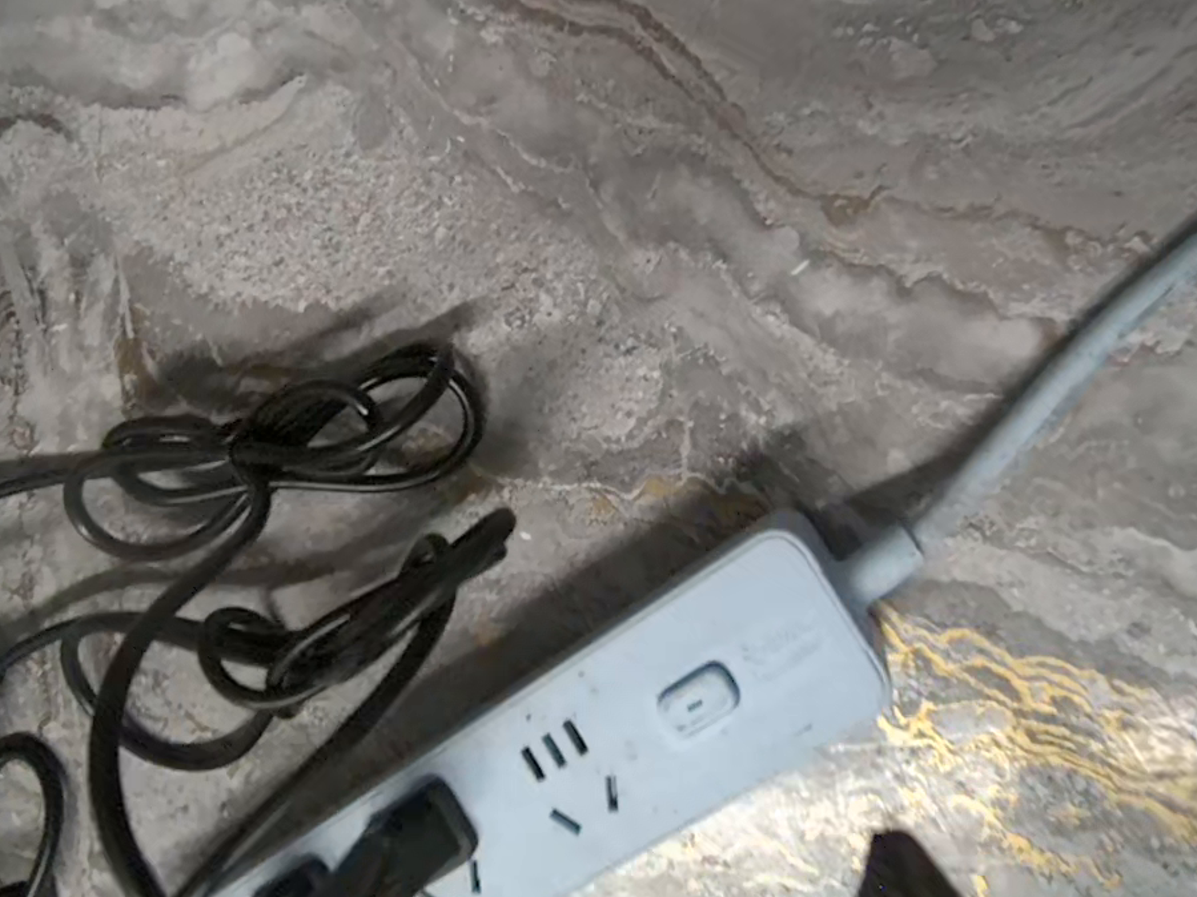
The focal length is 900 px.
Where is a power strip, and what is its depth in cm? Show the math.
Pixel: (736, 671)
Opposite edges: (495, 707), (598, 875)
Size in the image = √((598 − 495)² + (875 − 707)²) = 197 px
Actual size ≈ 4.3 cm
Distance = focal length × actual size / size in the image = 900 × 4.3 / 197 = 19.6 cm
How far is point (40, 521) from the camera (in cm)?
27.6
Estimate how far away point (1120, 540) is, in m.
0.198
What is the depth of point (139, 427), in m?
0.260
